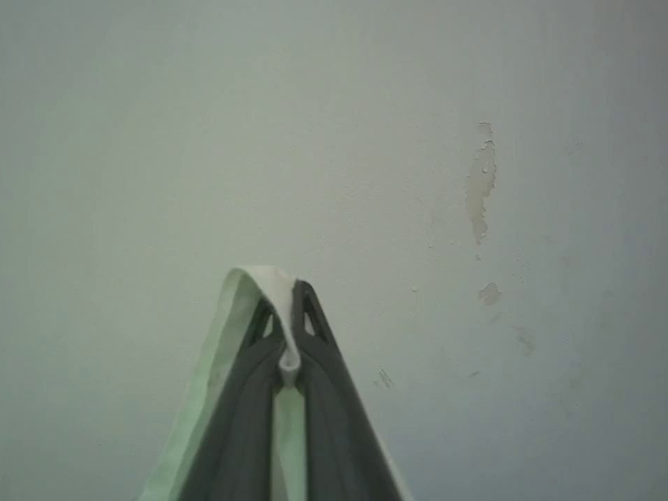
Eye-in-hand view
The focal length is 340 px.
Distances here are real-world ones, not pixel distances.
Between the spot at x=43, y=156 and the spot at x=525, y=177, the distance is 13.8 in.
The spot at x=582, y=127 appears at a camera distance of 11.0 in.
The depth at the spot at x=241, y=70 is 9.2 in.
